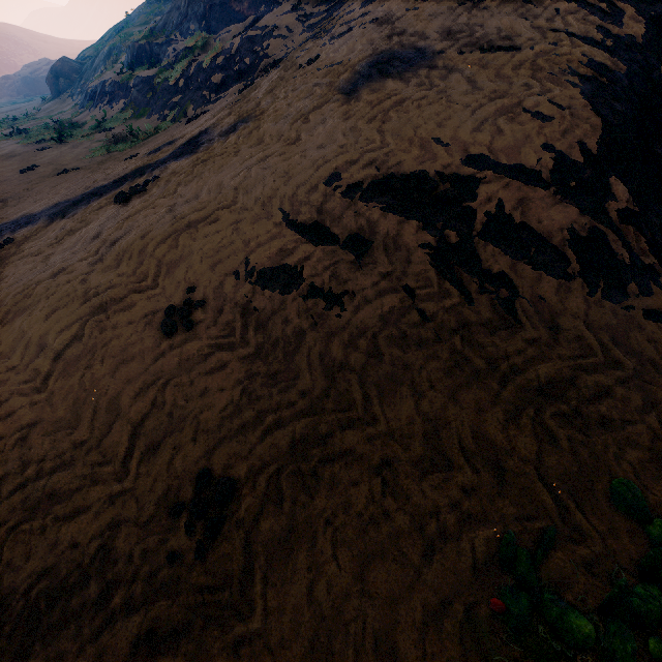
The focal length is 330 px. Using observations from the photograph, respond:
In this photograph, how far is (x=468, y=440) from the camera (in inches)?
95.2

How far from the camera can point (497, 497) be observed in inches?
85.0

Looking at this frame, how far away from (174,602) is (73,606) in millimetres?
662

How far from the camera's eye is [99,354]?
3.33 metres

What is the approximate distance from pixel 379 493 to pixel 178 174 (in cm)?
571

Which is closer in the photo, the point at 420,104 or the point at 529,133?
the point at 529,133

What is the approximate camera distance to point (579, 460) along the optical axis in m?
2.23

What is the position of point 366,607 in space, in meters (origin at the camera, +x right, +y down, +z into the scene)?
(0.20, 1.54, 1.84)

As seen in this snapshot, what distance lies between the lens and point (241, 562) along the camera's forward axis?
81.4 inches

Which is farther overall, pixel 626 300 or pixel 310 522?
pixel 626 300

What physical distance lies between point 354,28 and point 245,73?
5879 mm

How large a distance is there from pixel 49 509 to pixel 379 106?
18.8ft

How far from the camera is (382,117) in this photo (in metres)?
4.45

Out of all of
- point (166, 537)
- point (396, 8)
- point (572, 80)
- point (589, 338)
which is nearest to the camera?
point (166, 537)

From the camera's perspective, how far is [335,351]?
3.03 meters

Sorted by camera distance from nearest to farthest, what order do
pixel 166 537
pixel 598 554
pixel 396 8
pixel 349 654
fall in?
pixel 349 654 < pixel 598 554 < pixel 166 537 < pixel 396 8

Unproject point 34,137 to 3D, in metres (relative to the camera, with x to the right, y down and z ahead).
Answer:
(-15.30, -10.02, 17.09)

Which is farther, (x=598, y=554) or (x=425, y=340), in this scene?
(x=425, y=340)

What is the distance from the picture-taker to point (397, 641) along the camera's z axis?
174cm

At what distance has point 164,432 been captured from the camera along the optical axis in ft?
9.13

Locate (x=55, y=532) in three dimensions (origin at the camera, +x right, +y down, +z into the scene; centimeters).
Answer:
(-195, 142, 234)

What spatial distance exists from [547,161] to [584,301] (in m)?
1.57

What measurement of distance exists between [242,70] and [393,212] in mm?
11476
